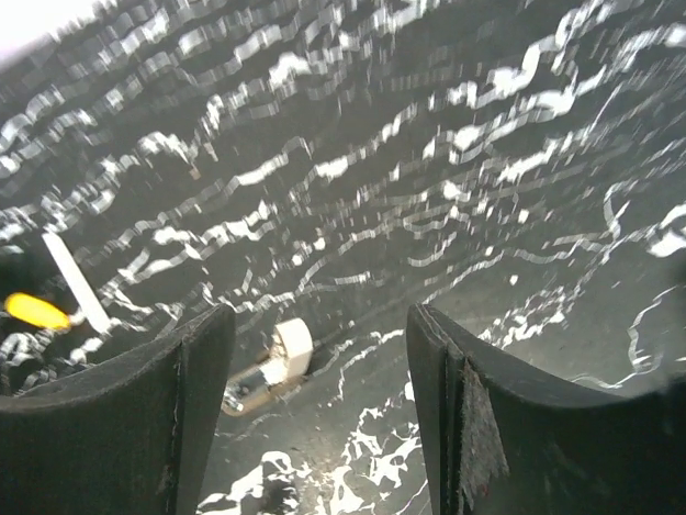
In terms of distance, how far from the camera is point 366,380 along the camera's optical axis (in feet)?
0.987

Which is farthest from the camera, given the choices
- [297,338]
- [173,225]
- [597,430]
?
[173,225]

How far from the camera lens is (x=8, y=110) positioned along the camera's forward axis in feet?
1.648

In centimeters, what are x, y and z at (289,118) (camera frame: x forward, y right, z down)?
(39.5, -4.9, -12.7)

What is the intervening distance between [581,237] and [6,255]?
0.518 metres

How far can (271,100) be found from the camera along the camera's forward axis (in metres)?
0.407

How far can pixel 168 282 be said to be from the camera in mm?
368

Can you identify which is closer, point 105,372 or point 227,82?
point 105,372

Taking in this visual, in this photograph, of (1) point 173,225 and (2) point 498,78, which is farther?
(1) point 173,225

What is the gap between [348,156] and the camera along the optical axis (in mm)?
365

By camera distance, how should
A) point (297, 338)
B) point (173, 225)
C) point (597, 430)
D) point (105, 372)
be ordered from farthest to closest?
point (173, 225)
point (297, 338)
point (105, 372)
point (597, 430)

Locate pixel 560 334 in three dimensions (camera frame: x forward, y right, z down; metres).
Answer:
(0.280, 0.142, 0.050)

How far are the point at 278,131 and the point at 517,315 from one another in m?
0.256

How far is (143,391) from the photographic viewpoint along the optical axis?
77 mm

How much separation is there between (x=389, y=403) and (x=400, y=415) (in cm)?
1.1

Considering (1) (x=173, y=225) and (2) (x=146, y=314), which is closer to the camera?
(2) (x=146, y=314)

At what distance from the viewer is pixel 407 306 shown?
311 mm

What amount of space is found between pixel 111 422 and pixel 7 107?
1.978ft

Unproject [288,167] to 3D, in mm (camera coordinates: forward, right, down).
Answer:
(377, -48, -78)

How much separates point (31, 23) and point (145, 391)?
0.679m

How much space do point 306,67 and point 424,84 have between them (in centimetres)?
11.5

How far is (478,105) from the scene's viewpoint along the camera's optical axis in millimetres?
351

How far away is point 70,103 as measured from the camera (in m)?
0.478
